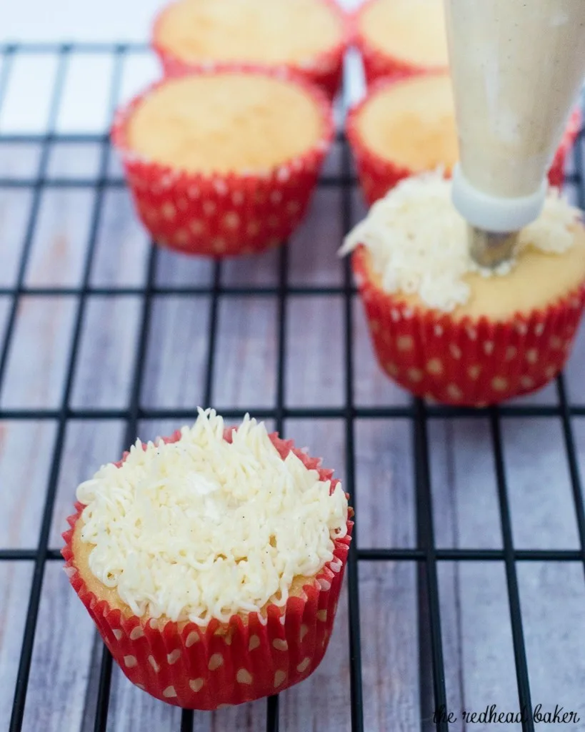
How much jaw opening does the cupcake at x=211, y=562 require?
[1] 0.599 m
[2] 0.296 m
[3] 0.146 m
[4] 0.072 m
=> [4]
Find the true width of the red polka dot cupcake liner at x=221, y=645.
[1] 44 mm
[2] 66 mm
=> [2]
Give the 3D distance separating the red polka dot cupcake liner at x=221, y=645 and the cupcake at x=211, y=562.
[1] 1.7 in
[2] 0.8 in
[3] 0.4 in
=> [2]
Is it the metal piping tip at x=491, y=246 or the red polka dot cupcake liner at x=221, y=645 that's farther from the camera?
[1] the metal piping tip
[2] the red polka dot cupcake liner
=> [1]
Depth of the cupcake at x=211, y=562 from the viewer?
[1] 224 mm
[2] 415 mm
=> [2]
